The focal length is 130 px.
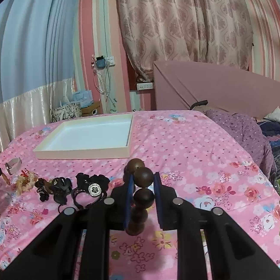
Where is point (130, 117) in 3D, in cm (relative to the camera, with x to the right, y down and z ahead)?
(-3.8, -8.8, 52.6)

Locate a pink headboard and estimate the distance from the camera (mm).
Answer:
[217,90], 1030 mm

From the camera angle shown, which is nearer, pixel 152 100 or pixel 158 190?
pixel 158 190

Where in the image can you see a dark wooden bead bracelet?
(142, 189)

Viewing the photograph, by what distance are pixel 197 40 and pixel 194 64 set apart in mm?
258

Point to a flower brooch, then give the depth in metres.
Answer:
(94, 188), 0.217 metres

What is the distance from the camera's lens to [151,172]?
0.117 m

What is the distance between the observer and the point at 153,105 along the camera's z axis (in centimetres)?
125.8

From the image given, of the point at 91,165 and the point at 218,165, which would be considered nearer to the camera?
the point at 218,165

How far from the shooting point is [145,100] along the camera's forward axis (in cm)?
123.6

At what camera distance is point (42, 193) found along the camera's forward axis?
216 millimetres

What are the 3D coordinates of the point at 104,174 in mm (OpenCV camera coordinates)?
(-81, 77, 284)

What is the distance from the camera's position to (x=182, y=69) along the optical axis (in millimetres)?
999

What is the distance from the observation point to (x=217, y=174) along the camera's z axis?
241 millimetres

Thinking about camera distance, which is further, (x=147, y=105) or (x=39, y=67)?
(x=147, y=105)

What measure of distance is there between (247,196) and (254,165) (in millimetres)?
113

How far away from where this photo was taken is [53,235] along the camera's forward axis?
4.4 centimetres

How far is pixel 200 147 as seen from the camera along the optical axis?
334 millimetres

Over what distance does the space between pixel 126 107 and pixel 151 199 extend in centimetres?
122.8

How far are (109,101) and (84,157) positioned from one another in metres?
1.010
